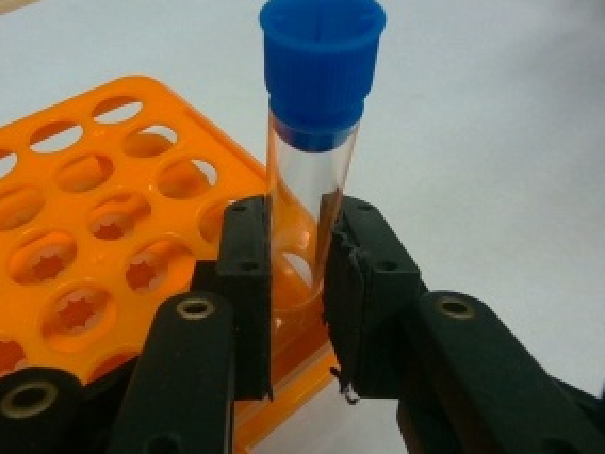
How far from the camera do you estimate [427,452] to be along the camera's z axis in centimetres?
6.8

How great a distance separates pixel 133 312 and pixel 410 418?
0.07 metres

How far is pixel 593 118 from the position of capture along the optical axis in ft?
0.78

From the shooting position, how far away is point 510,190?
0.20 metres

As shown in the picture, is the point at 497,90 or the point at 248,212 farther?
the point at 497,90

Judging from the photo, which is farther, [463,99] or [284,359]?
[463,99]

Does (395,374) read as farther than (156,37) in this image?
No

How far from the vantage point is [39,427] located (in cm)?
5.1

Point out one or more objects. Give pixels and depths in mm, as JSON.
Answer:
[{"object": "blue screw cap", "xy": [324, 54], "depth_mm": 51}, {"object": "orange rack", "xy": [18, 276], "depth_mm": 111}]

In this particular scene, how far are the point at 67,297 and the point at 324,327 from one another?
63 mm

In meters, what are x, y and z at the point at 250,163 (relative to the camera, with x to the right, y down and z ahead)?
(-0.016, -0.019, 0.140)

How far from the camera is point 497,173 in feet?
0.69

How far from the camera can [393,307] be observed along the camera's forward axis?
0.252 ft

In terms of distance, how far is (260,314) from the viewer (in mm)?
76

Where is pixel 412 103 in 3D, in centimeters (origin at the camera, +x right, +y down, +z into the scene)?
(5.5, -6.3, 24.0)

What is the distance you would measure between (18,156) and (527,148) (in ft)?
0.69

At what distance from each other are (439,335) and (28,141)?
5.49 inches

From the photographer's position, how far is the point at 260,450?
5.25 inches
